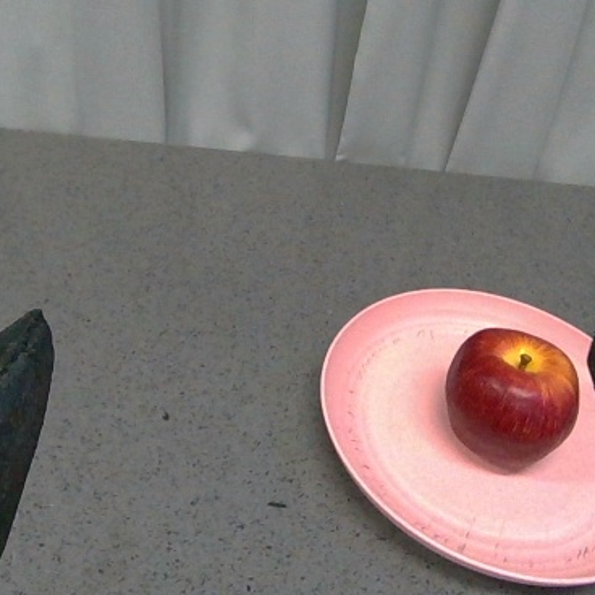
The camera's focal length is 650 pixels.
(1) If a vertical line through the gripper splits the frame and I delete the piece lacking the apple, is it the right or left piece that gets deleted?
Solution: left
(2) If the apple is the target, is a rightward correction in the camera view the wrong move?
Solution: no
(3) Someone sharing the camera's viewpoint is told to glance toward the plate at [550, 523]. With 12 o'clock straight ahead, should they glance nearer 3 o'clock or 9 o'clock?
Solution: 3 o'clock
